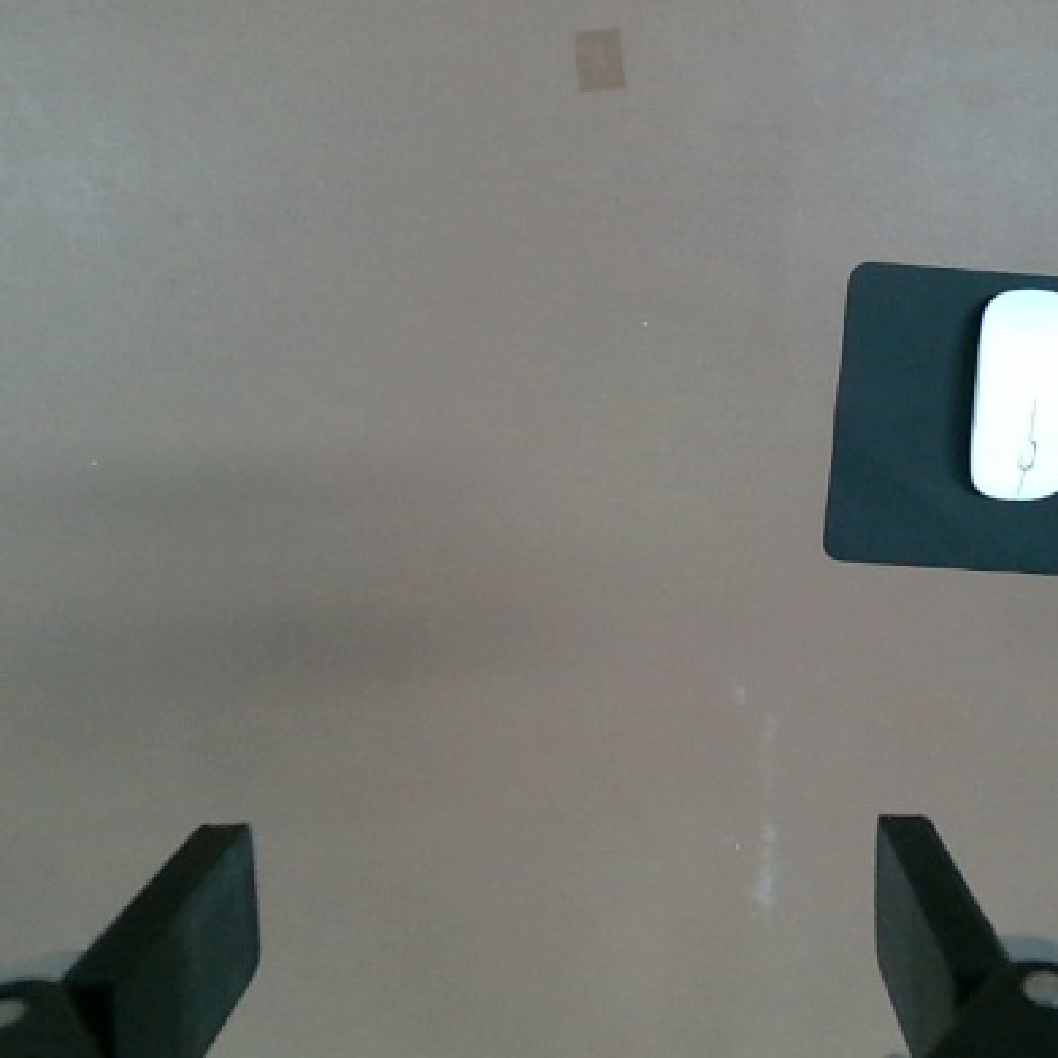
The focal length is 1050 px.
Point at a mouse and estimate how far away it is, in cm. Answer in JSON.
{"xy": [1032, 393], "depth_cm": 54.7}
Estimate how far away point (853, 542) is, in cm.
57.6
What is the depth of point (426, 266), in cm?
55.3
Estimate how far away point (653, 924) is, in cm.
61.1
